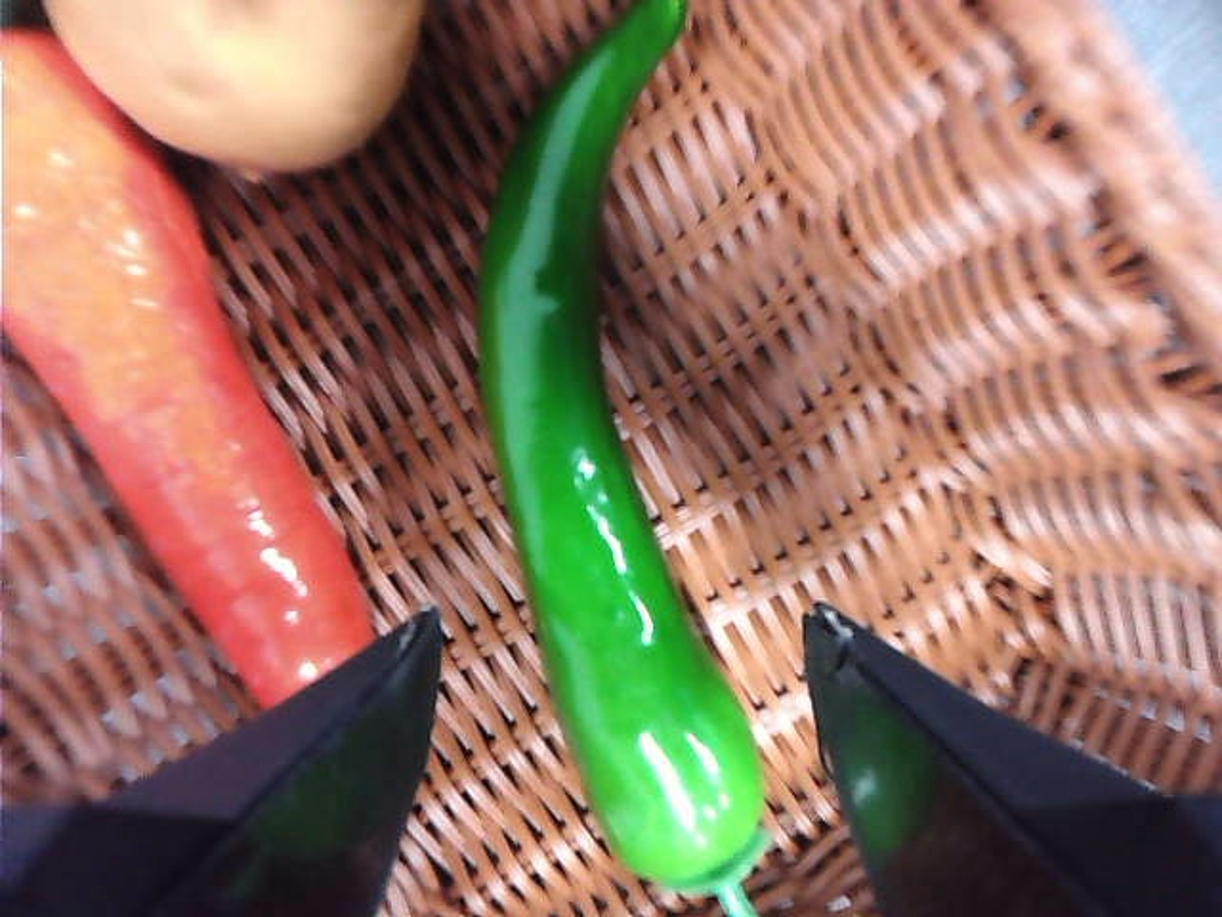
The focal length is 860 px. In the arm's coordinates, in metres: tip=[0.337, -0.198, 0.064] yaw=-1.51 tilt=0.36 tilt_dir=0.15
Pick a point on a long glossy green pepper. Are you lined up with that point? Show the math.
Long glossy green pepper: at (583, 514)
Where the gripper would land: (627, 618)
Error right in the image ≈ -0.008 m
Error up in the image ≈ 0.018 m
Image right, in the arm's axes = (cos(yaw), sin(yaw)) = (cos(-1.51), sin(-1.51)) = (0.061, -0.998)
Image up, in the arm's axes = (-sin(yaw), cos(yaw)) = (0.998, 0.061)
Move = error right × image right + error up × image up = -0.008 × (0.061, -0.998) + 0.018 × (0.998, 0.061) = (0.017, 0.009) m
Goal = tip + move = (0.337, -0.198) + (0.017, 0.009) = (0.354, -0.189) m
Length of the move = √(0.017² + 0.009²) = 0.019 m
Lined up (within 0.02 m)? 0.019 < 0.02, so yes
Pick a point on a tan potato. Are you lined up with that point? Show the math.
Tan potato: at (241, 67)
Where the gripper would land: (627, 618)
Error right in the image ≈ -0.053 m
Error up in the image ≈ 0.082 m
Image right, in the arm's axes = (cos(yaw), sin(yaw)) = (cos(-1.51), sin(-1.51)) = (0.061, -0.998)
Image up, in the arm's axes = (-sin(yaw), cos(yaw)) = (0.998, 0.061)
Move = error right × image right + error up × image up = -0.053 × (0.061, -0.998) + 0.082 × (0.998, 0.061) = (0.079, 0.058) m
Goal = tip + move = (0.337, -0.198) + (0.079, 0.058) = (0.416, -0.140) m
Length of the move = √(0.079² + 0.058²) = 0.098 m
Lined up (within 0.02 m)? 0.098 ≥ 0.02, so no
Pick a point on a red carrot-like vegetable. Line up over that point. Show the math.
Red carrot-like vegetable: at (163, 402)
Where the gripper would land: (627, 618)
Error right in the image ≈ -0.075 m
Error up in the image ≈ 0.037 m
Image right, in the arm's axes = (cos(yaw), sin(yaw)) = (cos(-1.51), sin(-1.51)) = (0.061, -0.998)
Image up, in the arm's axes = (-sin(yaw), cos(yaw)) = (0.998, 0.061)
Move = error right × image right + error up × image up = -0.075 × (0.061, -0.998) + 0.037 × (0.998, 0.061) = (0.032, 0.077) m
Goal = tip + move = (0.337, -0.198) + (0.032, 0.077) = (0.369, -0.121) m
Length of the move = √(0.032² + 0.077²) = 0.083 m
Lined up to begin with (within 0.02 m)? 0.083 ≥ 0.02, so no
